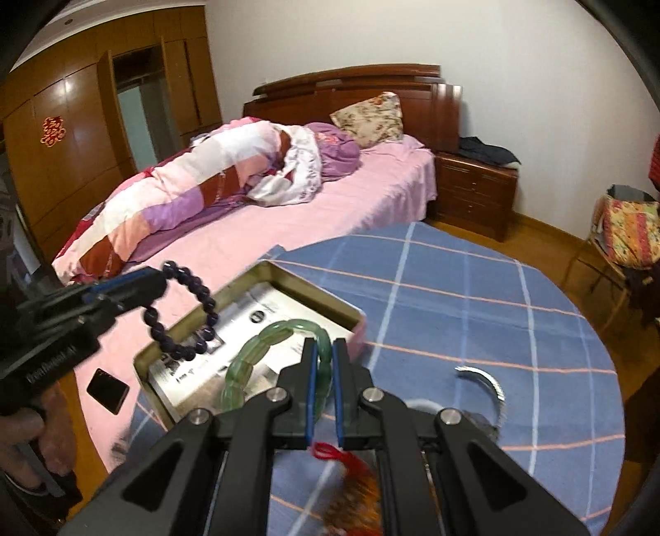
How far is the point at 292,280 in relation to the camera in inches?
11.26

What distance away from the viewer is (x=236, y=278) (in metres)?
0.28

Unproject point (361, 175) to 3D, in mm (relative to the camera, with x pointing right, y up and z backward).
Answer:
(183, 489, -1077)

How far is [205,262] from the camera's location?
0.67 m

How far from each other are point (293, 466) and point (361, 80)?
2062 millimetres

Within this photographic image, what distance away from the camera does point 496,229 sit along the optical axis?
1.28m

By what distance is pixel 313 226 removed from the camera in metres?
0.75

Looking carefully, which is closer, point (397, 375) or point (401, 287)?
point (397, 375)

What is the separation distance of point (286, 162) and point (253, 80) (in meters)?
2.05

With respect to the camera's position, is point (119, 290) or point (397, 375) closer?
point (119, 290)

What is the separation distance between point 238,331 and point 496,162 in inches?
63.98

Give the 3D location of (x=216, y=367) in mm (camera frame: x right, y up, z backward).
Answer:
(-111, -91, -241)

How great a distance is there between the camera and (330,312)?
0.27 meters

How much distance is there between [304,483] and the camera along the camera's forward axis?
15.6 centimetres

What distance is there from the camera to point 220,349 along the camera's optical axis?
25.8cm

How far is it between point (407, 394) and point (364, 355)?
6.2 centimetres

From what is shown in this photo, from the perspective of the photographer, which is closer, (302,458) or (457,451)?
(457,451)
